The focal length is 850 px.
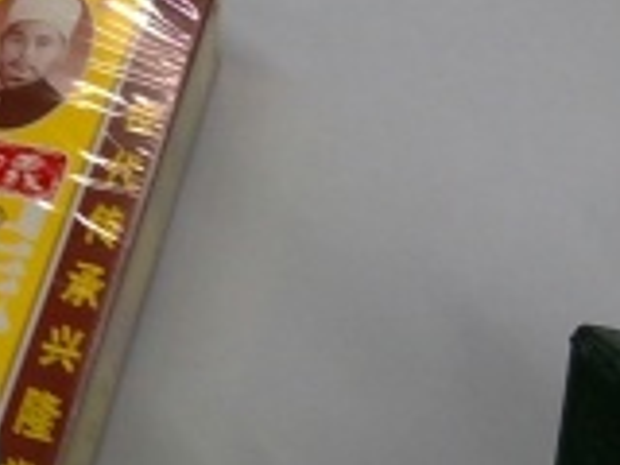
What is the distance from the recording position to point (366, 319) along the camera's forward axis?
0.158m

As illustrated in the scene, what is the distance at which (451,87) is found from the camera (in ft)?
0.603

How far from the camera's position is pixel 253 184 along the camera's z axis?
168 millimetres

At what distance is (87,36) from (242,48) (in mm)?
41

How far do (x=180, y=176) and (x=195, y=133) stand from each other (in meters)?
0.011

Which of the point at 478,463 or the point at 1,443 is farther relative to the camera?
the point at 478,463

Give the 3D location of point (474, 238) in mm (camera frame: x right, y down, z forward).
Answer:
(31, 2, 168)

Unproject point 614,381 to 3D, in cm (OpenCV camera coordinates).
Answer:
(3.0, 1.5, 8.8)

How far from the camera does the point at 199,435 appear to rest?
0.472 ft

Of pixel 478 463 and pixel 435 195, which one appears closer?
pixel 478 463

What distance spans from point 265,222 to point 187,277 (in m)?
0.019

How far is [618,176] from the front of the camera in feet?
0.586

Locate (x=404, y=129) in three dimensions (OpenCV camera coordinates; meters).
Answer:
(0.019, -0.020, 0.178)

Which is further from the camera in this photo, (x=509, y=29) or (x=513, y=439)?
(x=509, y=29)

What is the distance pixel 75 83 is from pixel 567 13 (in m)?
0.110

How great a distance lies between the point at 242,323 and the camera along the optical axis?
0.507 ft

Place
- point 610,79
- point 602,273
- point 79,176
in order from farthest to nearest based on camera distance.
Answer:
point 610,79 > point 602,273 > point 79,176

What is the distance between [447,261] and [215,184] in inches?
1.86

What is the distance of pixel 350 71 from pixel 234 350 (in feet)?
0.219

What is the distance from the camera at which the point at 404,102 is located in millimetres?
181

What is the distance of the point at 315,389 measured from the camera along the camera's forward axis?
150 mm

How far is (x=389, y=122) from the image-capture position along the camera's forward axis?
0.585 feet

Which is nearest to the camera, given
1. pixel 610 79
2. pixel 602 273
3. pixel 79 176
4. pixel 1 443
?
pixel 1 443
